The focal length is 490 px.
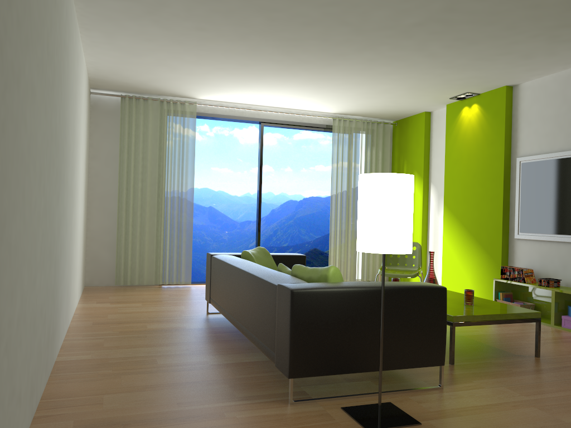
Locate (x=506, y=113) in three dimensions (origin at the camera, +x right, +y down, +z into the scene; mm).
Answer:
(2594, -1177, 5817)

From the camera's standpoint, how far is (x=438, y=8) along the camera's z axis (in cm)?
377

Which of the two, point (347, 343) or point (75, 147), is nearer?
point (347, 343)

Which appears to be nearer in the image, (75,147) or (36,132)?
(36,132)

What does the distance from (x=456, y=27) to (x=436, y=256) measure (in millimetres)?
3780

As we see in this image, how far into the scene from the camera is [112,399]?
8.74 feet

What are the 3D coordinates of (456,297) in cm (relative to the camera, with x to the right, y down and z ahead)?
(152, 74, 437)

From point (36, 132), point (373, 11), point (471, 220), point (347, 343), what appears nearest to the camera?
point (36, 132)

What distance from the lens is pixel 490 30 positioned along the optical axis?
4.16 meters

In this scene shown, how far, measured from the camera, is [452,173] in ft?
22.0

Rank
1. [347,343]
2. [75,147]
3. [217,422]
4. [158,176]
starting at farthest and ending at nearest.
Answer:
[158,176] → [75,147] → [347,343] → [217,422]

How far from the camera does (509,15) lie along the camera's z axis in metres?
3.85

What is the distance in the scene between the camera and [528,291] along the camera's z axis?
550 cm

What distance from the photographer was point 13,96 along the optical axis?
5.62ft

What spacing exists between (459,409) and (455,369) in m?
0.76

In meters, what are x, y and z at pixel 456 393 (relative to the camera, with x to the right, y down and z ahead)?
(1.01, 1.06, 2.93)

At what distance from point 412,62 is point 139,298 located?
13.2 ft

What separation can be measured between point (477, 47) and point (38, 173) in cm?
393

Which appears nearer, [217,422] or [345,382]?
[217,422]

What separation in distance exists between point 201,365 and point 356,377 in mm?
1027

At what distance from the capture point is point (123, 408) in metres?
2.56

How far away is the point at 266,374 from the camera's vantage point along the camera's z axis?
3.16 m

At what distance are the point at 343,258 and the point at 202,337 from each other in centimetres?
402
